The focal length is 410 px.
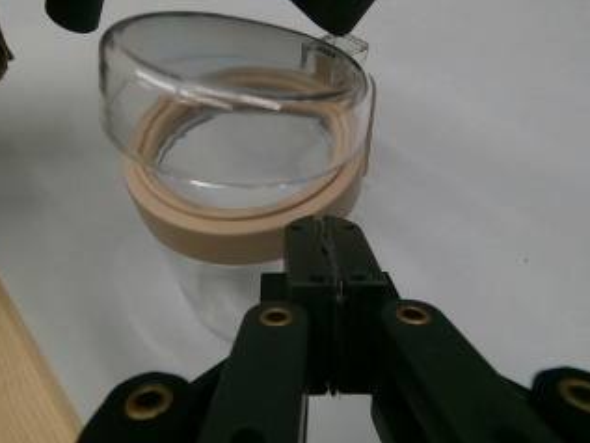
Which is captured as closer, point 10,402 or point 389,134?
point 10,402

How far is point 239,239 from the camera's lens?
10.9 cm

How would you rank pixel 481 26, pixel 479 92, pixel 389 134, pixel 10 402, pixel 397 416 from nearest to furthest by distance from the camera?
pixel 397 416 → pixel 10 402 → pixel 389 134 → pixel 479 92 → pixel 481 26

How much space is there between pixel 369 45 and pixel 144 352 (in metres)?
0.282

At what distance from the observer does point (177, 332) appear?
188 mm

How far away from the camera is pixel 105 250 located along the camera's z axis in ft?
0.712

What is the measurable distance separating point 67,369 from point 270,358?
0.161 m

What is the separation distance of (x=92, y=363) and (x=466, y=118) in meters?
0.264

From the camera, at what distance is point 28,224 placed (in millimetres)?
229

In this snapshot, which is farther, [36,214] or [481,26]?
[481,26]

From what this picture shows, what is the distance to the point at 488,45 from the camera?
32.7 cm

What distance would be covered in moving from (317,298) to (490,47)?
12.98 inches

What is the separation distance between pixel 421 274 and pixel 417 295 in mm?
12

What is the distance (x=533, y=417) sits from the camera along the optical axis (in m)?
0.049

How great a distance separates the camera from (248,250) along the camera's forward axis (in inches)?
4.10

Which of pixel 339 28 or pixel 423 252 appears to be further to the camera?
pixel 423 252

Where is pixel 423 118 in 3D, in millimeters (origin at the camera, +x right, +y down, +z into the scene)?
(87, -70, 275)

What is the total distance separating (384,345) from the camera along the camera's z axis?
6.9 centimetres

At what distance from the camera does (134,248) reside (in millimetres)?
217

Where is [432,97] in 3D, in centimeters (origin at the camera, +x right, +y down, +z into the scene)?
(9.8, -8.8, 28.9)

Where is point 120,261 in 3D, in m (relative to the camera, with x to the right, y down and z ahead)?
(-0.093, 0.021, 0.213)

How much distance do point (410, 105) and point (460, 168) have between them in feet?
0.213

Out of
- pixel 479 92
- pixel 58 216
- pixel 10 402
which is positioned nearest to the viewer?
pixel 10 402
